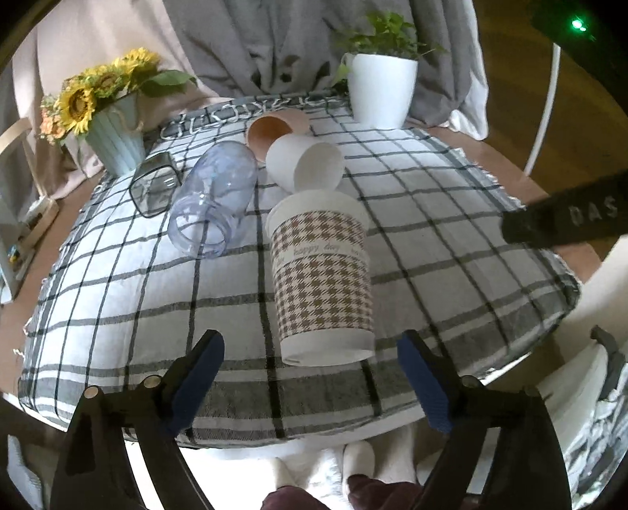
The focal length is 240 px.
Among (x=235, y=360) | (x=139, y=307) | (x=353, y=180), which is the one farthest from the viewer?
(x=353, y=180)

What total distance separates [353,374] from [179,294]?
0.152 meters

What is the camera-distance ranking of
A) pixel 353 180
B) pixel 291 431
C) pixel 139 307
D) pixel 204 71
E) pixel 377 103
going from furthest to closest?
pixel 204 71, pixel 377 103, pixel 353 180, pixel 139 307, pixel 291 431

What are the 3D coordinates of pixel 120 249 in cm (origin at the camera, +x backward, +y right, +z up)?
(-22.6, -23.4, 1.0)

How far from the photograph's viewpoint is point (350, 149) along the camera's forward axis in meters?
0.347

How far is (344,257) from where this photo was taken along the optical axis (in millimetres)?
128

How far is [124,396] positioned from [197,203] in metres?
0.151

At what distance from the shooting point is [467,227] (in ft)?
0.740

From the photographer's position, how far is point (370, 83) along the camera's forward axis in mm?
355

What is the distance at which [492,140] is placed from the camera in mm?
414

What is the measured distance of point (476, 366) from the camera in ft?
0.437

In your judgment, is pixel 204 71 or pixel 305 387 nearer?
pixel 305 387

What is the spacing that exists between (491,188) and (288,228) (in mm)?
322

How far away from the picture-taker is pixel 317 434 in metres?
0.120

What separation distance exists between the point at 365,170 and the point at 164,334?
29.1cm

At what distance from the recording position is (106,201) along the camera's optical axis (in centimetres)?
31.3

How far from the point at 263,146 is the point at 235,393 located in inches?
12.16

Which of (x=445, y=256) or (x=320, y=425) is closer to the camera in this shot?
(x=320, y=425)

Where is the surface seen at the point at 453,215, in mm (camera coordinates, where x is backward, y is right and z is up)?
(-239, 156, 46)

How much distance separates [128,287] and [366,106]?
478 mm

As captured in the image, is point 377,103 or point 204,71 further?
point 204,71

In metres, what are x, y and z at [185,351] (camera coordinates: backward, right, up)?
(-0.150, -0.093, -0.069)

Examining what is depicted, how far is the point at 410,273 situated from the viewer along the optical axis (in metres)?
0.189
